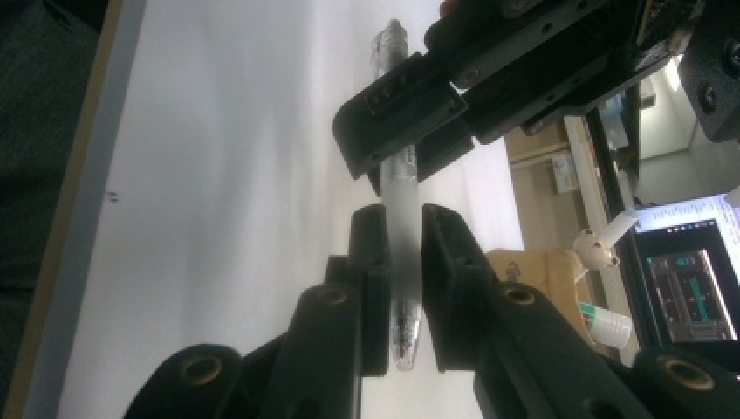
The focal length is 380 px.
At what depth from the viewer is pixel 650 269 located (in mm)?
1536

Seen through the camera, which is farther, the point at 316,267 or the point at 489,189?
the point at 489,189

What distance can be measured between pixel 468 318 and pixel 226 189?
96 mm

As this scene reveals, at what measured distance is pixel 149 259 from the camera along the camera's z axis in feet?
0.348

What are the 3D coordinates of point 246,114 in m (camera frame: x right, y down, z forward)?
(-0.048, -0.038, 0.150)

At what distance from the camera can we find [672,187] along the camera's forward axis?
136.80 inches

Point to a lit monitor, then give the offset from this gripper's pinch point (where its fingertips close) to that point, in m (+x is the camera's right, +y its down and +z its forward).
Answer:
(690, 288), offset (1.238, 0.301, 1.350)

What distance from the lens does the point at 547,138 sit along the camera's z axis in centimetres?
158.6

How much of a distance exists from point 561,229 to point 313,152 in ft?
5.148

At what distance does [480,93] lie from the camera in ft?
0.466

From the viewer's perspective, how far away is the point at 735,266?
55.16 inches

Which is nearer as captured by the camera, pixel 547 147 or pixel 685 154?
pixel 547 147

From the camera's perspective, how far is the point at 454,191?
336 millimetres

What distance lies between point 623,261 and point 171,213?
1.292m

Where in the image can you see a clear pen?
(400, 187)

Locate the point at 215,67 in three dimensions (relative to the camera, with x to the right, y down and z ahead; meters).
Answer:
(-0.058, -0.054, 0.142)

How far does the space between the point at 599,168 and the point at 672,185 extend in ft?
10.239

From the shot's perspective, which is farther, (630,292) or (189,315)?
(630,292)

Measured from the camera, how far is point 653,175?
3624 mm
